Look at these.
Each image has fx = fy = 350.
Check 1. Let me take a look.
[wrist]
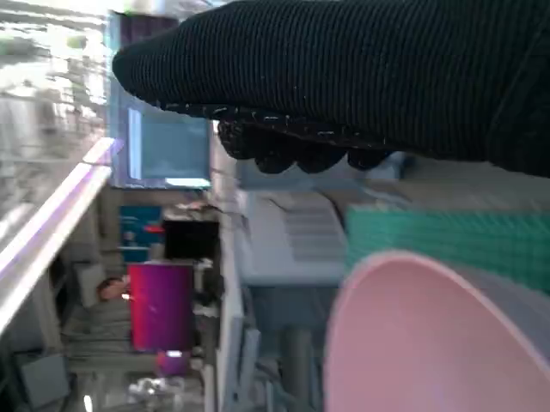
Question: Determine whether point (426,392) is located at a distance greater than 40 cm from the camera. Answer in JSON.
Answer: {"answer": false}

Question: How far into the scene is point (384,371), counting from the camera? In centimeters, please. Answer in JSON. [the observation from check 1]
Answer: {"answer_cm": 21}

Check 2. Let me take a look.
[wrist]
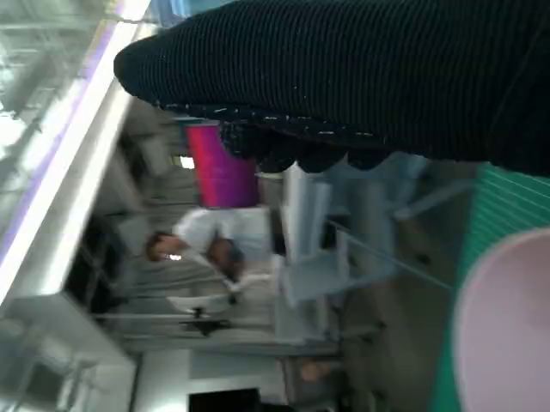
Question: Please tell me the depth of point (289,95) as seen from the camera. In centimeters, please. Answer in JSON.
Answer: {"answer_cm": 7}

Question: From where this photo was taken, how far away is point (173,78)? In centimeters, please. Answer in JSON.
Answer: {"answer_cm": 7}

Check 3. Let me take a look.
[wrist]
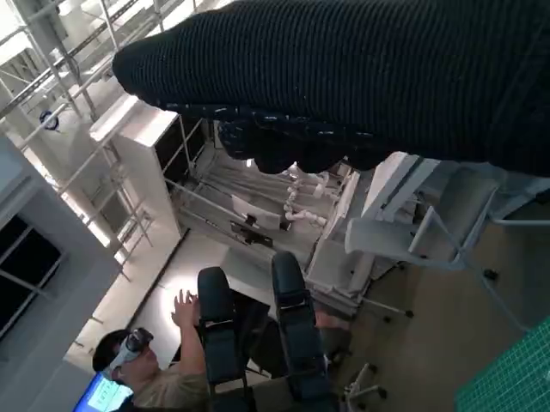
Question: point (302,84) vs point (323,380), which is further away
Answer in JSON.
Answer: {"answer": "point (323,380)"}

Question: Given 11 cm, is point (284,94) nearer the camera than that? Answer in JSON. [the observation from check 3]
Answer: {"answer": true}

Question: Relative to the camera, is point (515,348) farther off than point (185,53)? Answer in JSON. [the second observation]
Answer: {"answer": true}

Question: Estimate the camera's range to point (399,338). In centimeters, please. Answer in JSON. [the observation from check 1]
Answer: {"answer_cm": 20}

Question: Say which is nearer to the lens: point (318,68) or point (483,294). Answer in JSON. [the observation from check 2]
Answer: {"answer": "point (318,68)"}

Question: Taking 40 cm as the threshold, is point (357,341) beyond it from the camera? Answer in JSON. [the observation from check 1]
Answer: {"answer": false}

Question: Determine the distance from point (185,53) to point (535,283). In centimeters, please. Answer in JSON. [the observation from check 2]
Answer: {"answer_cm": 26}

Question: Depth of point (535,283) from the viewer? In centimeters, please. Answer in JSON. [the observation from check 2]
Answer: {"answer_cm": 23}

